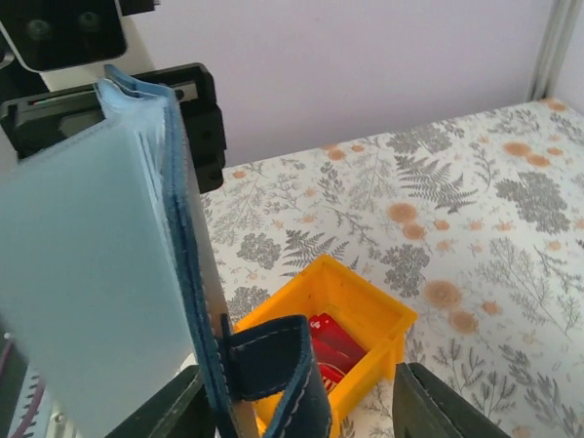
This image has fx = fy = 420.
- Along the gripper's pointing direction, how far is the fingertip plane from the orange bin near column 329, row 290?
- 0.314 m
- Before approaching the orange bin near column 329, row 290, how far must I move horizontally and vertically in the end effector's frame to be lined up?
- right by 0.020 m / down by 0.174 m
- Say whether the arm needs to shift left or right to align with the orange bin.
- right
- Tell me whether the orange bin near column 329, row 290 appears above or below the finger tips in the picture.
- above
